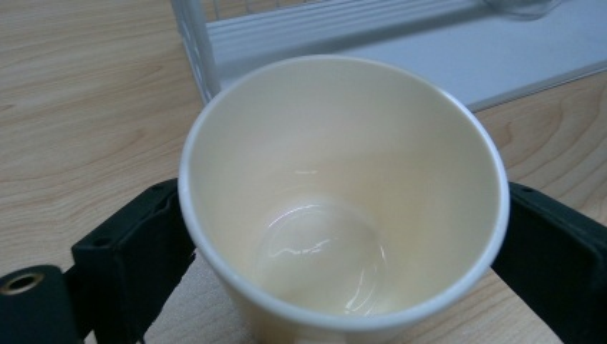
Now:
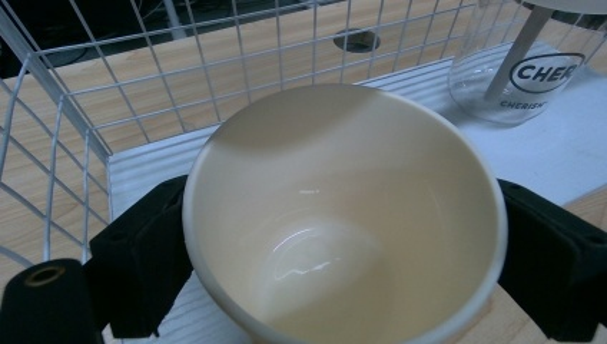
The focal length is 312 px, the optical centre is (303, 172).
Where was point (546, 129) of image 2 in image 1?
[562, 23]
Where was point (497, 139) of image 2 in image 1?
[519, 29]
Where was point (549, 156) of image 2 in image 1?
[564, 41]
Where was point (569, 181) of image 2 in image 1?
[580, 57]
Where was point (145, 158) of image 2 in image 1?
[219, 30]
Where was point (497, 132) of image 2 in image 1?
[519, 24]
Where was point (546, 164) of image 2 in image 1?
[561, 46]
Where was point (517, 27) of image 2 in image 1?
out of view
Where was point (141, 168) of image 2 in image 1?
[217, 36]
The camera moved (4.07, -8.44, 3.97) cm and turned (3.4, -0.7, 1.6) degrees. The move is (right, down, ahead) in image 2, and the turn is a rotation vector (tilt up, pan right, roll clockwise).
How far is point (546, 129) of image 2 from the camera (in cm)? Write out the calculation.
Same point in image 1: (562, 23)
Lens distortion: small
With the camera's turn undone = (562, 23) rotated by (-3.4, 0.7, -1.6) degrees = (557, 37)
Shift in y = 37 - 129 = -92 px
Pixels from centre = 37 - 172 = -135 px
Depth = (focal length × move down - pixels from centre × move ahead) / shift = (312 × (-8.44) - (-135) × 3.97) / (-92) = (-2633.28 - (-535.95)) / (-92) = -2097.33 / (-92) = 22.8 cm
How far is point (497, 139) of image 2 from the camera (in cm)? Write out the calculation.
Same point in image 1: (519, 29)
Lens distortion: small
With the camera's turn undone = (519, 29) rotated by (-3.4, 0.7, -1.6) degrees = (515, 44)
Shift in y = 44 - 139 = -95 px
Pixels from centre = 44 - 172 = -128 px
Depth = (focal length × move down - pixels from centre × move ahead) / shift = (312 × (-8.44) - (-128) × 3.97) / (-95) = (-2633.28 - (-508.16)) / (-95) = -2125.12 / (-95) = 22.4 cm
